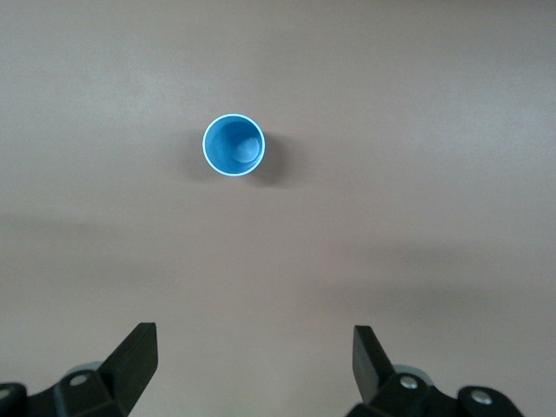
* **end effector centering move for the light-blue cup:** 2 inches left, then 5 inches up
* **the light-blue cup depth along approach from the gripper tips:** 15 inches
